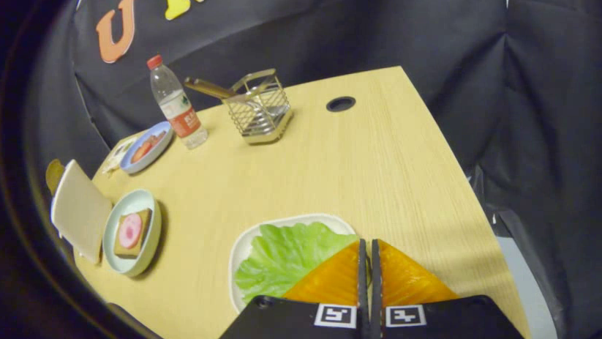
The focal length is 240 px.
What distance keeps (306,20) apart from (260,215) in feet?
1.960

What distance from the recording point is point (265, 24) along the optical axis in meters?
0.565

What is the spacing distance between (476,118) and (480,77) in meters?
0.187

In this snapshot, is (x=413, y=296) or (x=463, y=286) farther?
(x=463, y=286)

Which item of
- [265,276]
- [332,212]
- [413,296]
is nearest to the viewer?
[413,296]

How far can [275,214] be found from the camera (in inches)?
10.96

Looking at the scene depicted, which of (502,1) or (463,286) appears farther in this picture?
(502,1)

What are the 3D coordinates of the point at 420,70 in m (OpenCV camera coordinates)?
(0.350, -0.347, 0.592)

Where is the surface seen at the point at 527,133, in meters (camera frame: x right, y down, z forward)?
(0.645, -0.100, 0.442)

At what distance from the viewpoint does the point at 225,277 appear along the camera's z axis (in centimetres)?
23.1

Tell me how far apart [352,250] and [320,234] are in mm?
86

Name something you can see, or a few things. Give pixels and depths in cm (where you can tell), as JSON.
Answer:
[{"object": "blue-rimmed dish", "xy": [148, 147]}, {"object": "pale round plate", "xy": [132, 233]}, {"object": "clear water bottle", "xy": [176, 103]}, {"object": "leafy greens", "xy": [284, 255], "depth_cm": 21.7}, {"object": "white tray", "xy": [243, 244], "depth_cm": 24.8}, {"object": "toaster", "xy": [79, 210]}]

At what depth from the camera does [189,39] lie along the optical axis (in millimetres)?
618

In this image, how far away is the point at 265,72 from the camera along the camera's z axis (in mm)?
398

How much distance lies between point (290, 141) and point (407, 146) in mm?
186

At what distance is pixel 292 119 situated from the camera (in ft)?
1.441

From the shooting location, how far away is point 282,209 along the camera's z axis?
280mm

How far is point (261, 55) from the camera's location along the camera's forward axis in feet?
2.103
